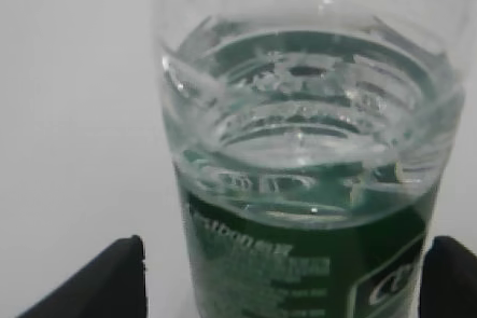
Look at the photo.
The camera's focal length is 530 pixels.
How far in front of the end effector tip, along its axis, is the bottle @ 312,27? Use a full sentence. The approach depth from the fingertips to the bottle @ 312,27 is about 212 mm.
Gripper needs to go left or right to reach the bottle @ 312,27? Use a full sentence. The bottle @ 312,27 lies to the gripper's right.
